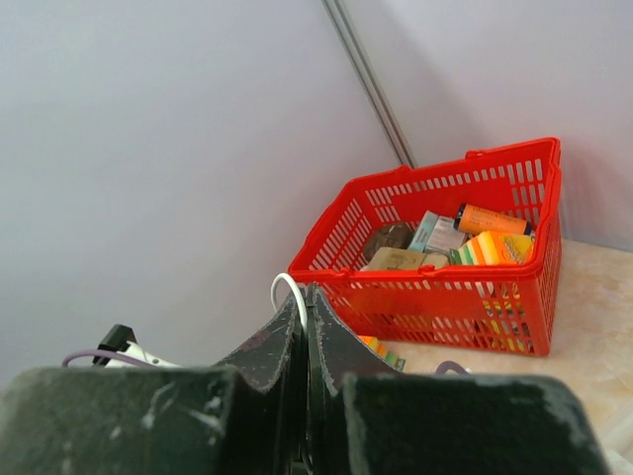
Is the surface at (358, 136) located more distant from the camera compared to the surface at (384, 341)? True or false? True.
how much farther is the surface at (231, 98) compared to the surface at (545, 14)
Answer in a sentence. The surface at (231, 98) sits 225 mm further back.
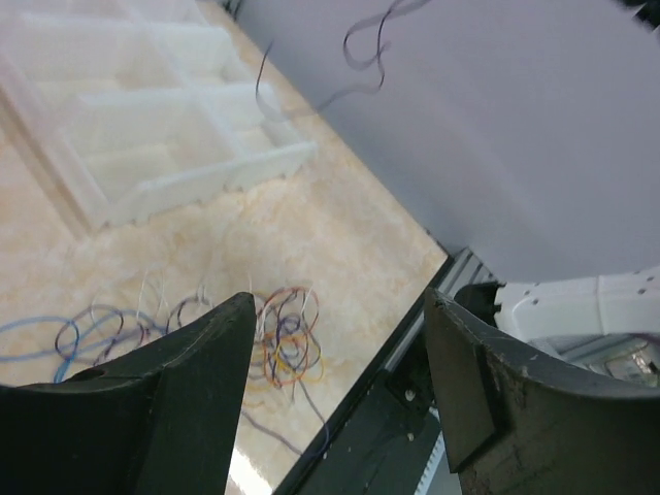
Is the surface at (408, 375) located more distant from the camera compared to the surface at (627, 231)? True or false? False.
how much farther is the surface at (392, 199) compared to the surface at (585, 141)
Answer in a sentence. The surface at (392, 199) sits 143 mm further back.
